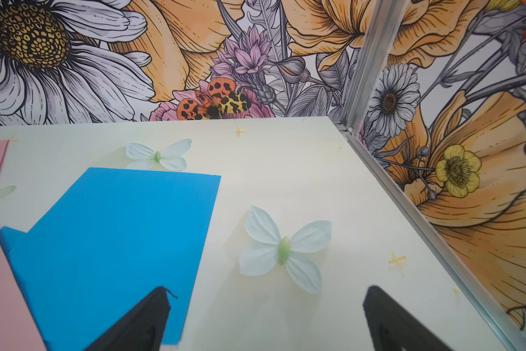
If the image were rotated 180 degrees, which side would the blue paper seen at (117, 241) be on, right or left?
right
Relative to the printed butterfly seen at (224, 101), does the gripper go toward or away from it when sliding slightly right in the camera's view?
away from
